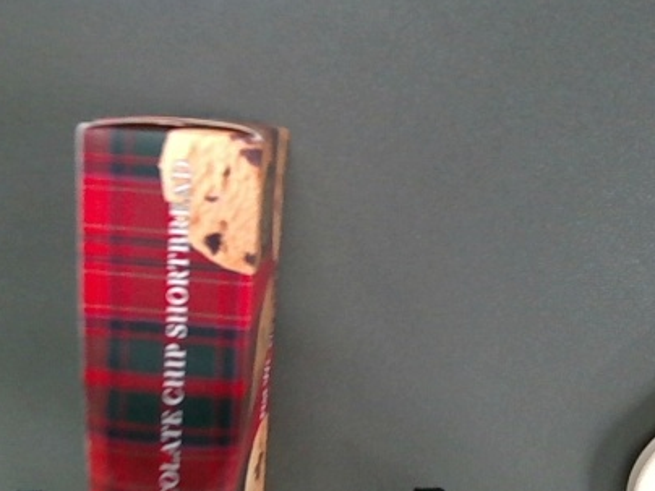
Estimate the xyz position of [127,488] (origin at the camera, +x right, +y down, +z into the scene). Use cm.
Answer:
(-4.5, 5.5, 13.5)

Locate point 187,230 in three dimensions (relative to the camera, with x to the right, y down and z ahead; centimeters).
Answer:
(-2.9, -0.3, 12.8)

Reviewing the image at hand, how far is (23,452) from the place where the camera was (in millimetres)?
235

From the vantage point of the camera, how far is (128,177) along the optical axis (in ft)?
0.410

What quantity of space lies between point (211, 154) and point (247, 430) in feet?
0.221

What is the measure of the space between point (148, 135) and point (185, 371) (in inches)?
1.98

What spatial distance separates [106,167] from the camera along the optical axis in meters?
0.124

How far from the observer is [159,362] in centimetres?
13.2

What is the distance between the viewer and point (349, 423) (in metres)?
0.240

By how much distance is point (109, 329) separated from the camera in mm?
130

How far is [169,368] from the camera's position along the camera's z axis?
0.434ft

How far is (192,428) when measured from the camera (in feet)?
0.441

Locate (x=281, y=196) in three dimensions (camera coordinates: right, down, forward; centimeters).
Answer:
(-1.6, -1.6, 21.1)

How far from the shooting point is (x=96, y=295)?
5.07 inches
